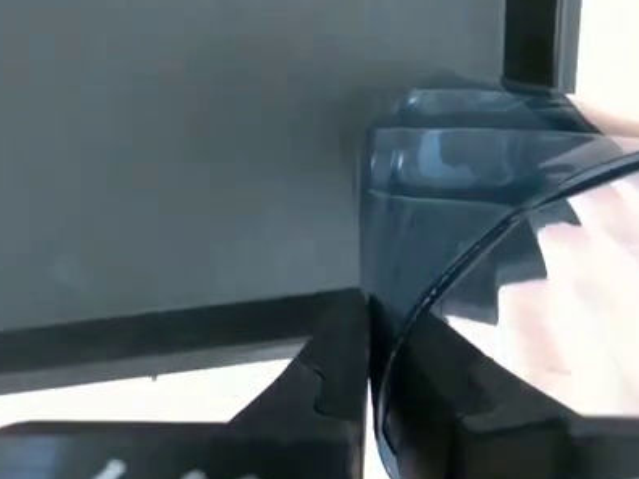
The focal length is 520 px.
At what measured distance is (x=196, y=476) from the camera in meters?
0.037

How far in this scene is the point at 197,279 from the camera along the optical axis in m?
0.229

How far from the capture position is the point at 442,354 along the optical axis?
0.251ft

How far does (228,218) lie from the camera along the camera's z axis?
0.222 m

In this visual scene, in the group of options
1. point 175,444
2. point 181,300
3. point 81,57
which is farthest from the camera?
point 181,300

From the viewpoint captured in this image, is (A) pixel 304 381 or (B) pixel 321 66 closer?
(A) pixel 304 381

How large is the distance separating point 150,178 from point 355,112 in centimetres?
8.8

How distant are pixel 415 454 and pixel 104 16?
18.6cm

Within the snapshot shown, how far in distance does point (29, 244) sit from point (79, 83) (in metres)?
0.071

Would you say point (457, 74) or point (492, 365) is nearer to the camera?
point (492, 365)

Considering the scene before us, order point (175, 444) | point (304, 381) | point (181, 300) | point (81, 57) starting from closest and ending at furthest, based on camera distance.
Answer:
1. point (175, 444)
2. point (304, 381)
3. point (81, 57)
4. point (181, 300)

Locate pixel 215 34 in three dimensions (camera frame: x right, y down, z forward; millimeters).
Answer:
(-40, -78, 196)

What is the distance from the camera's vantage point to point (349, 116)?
213mm

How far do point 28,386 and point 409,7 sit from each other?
0.723 ft

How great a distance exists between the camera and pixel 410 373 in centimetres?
7.5

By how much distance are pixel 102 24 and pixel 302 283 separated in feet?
0.431

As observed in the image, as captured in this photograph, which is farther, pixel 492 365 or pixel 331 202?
pixel 331 202

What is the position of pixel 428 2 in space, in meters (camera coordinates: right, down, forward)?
(0.043, -0.093, 0.201)

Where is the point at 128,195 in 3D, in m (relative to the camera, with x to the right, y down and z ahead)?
(-0.079, -0.018, 0.214)

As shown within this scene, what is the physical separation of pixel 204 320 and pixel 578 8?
0.204 meters

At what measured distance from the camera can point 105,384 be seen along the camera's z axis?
239 mm

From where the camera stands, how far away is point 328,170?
220mm

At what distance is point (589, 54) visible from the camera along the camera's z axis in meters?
0.216
